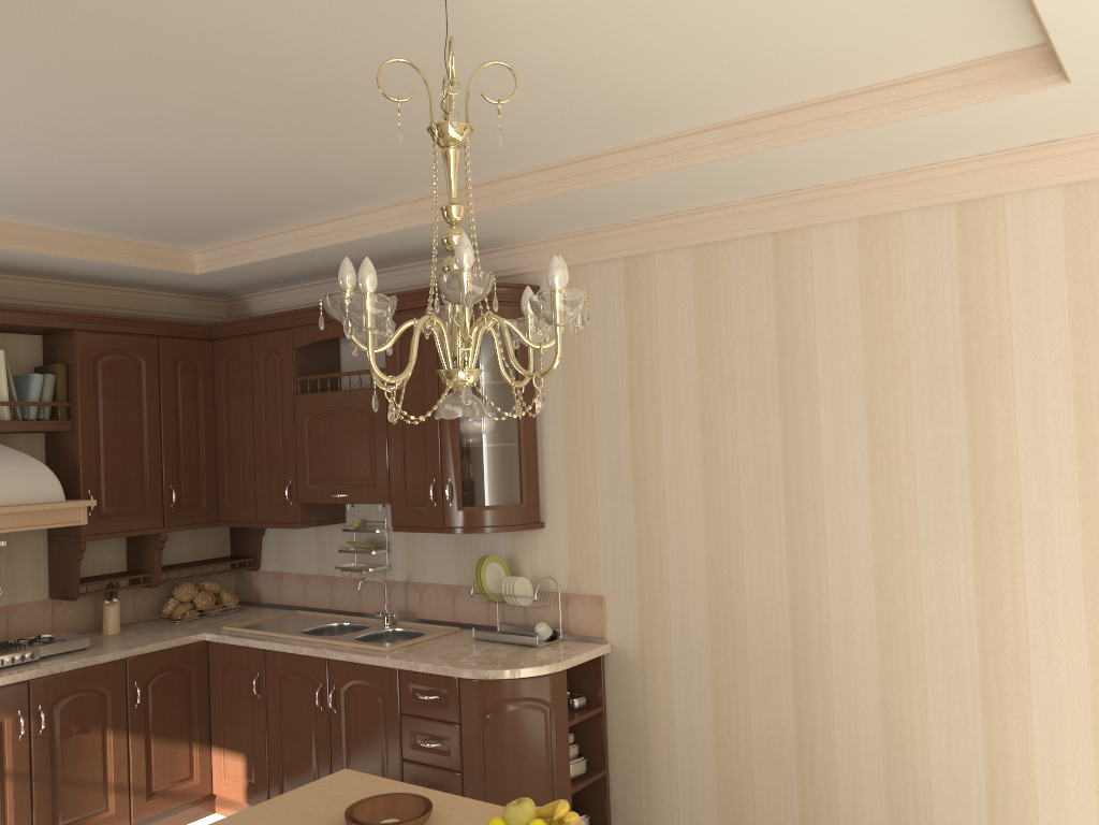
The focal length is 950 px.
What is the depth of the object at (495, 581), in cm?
401.4
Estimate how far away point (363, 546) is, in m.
4.497
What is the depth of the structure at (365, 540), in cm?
456.1
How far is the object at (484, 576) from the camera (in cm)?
402.5
